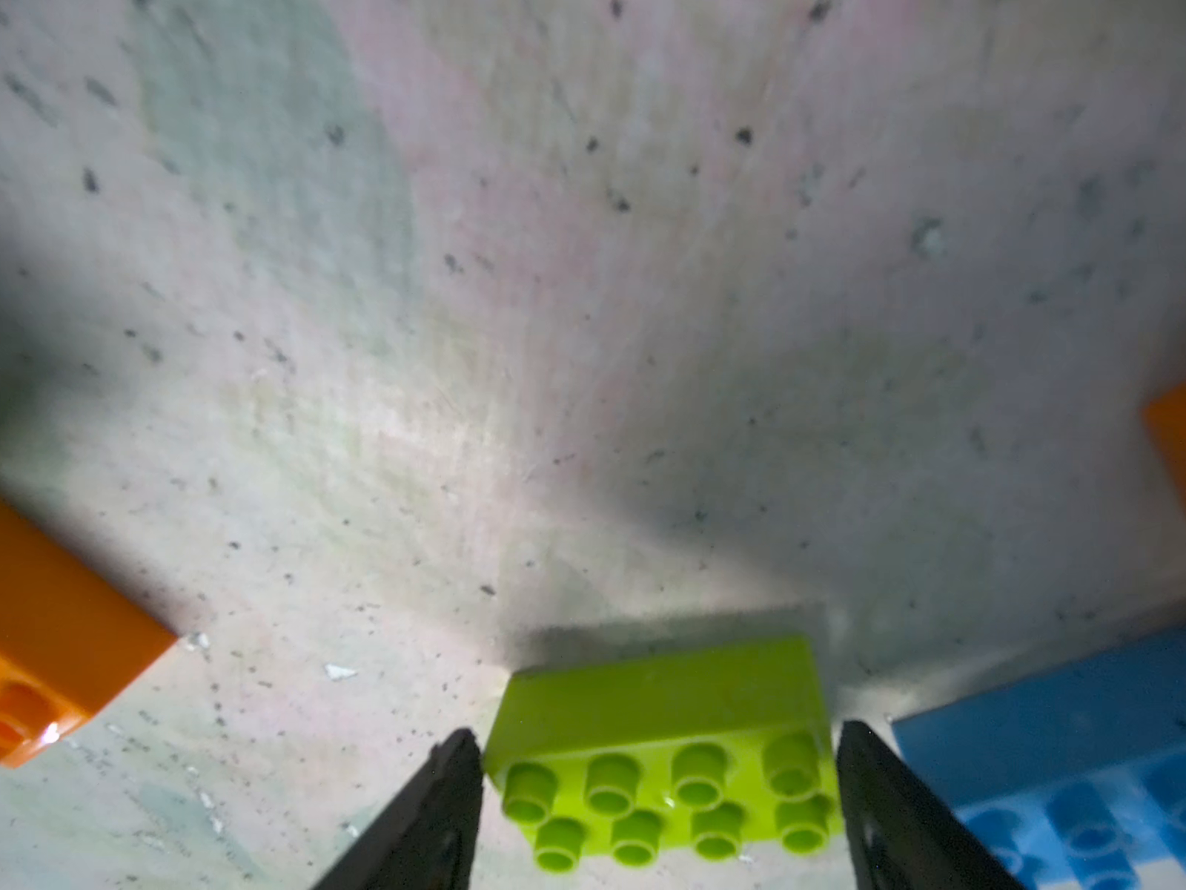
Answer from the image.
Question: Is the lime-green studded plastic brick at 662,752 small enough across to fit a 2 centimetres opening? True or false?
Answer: False.

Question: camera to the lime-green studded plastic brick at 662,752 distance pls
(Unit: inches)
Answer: 3.6 inches.

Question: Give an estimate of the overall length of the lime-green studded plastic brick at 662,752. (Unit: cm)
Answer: 6.3 centimetres.

